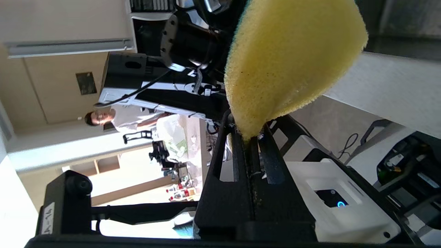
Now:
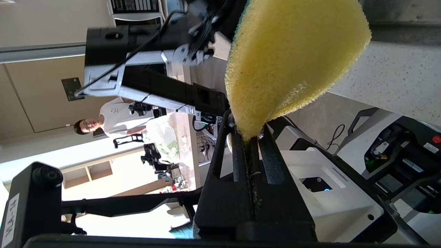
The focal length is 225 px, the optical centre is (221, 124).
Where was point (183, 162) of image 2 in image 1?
[190, 161]
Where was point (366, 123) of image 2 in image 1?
[380, 134]
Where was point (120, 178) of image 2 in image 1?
[127, 172]
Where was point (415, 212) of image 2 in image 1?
[428, 228]
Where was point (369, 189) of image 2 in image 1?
[384, 204]
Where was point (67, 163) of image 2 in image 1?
[76, 155]
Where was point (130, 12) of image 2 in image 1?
[147, 12]
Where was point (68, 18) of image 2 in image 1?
[86, 15]
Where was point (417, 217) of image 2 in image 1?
[429, 233]
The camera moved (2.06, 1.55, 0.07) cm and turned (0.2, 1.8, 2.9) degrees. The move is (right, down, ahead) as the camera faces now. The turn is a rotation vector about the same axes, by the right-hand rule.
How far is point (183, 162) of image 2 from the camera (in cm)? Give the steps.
Match in image 1: (190, 161)
Lens distortion: small
With the camera's turn undone = (190, 161) rotated by (-0.2, -1.8, -2.9) degrees = (185, 164)
Disparity in x = 185 - 183 = 2 px, too small to triangulate
Depth ≈ 181.9 cm
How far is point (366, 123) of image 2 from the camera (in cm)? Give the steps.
Match in image 1: (380, 134)
Lens distortion: small
With the camera's turn undone = (380, 134) rotated by (-0.2, -1.8, -2.9) degrees = (370, 127)
Disparity in x = 370 - 366 = 4 px, too small to triangulate
Depth ≈ 103.8 cm
